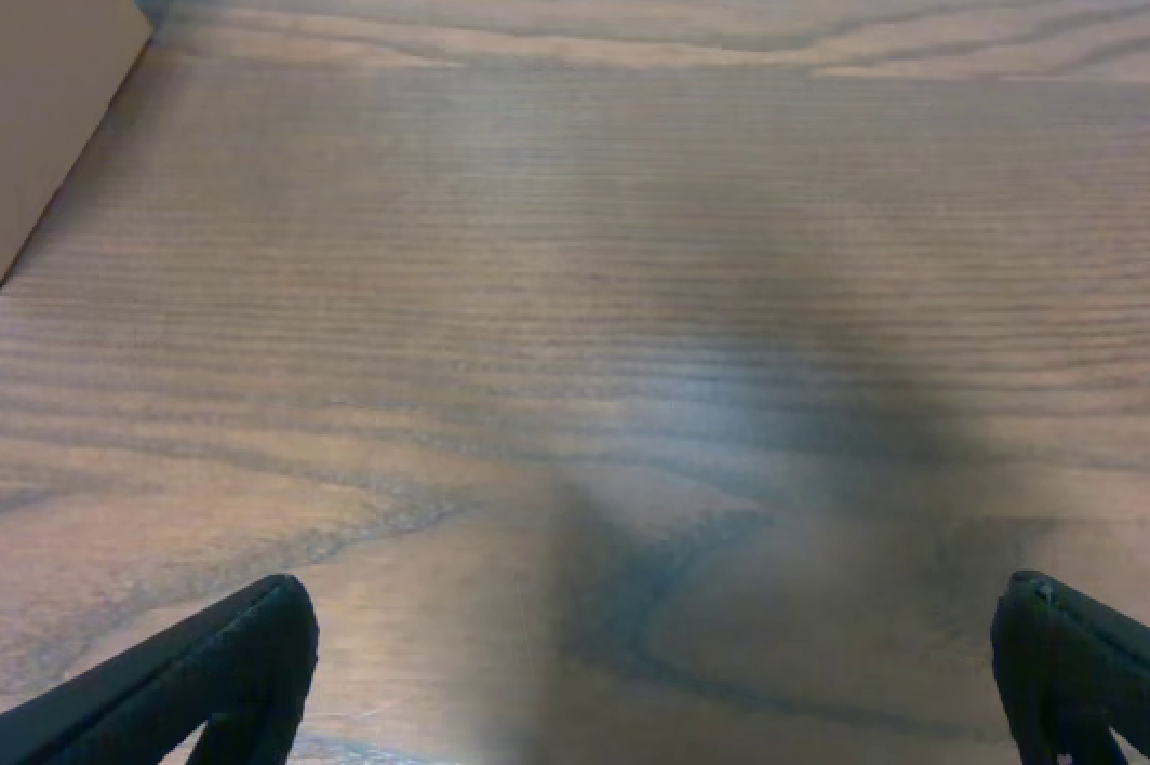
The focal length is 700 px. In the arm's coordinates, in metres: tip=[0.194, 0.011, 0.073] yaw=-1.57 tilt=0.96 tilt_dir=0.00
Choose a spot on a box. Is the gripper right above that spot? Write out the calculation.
Box: pixel (55, 39)
Where the gripper would land: (645, 699)
Gap right in the picture ≈ -0.209 m
Gap up in the picture ≈ 0.203 m
Picture right, in the arm's axes = (cos(yaw), sin(yaw)) = (cos(-1.57), sin(-1.57)) = (0.001, -1.000)
Picture up, in the arm's axes = (-sin(yaw), cos(yaw)) = (1.000, 0.001)
Move = gap right * picture right + gap up * picture up = -0.209 * (0.001, -1.000) + 0.203 * (1.000, 0.001) = (0.203, 0.209) m
Target = tip + move = (0.194, 0.011) + (0.203, 0.209) = (0.397, 0.220) m
Distance to move = sqrt(0.203^2 + 0.209^2) = 0.291 m
Lined up (within 0.02 m)? 0.291 >= 0.02, so no
